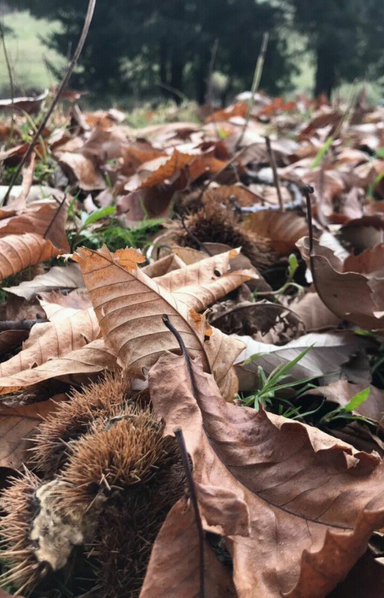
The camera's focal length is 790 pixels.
Operator: check: width of the dead leaf with orange tint at <149, 305> < 30 mm?
Options: No | Yes
Robot: No
Operator: From this vantage point, how far off is the spiky chestnut husk at <76, 422>?
Options: 891 mm | 319 mm | 191 mm | 533 mm
Robot: 319 mm
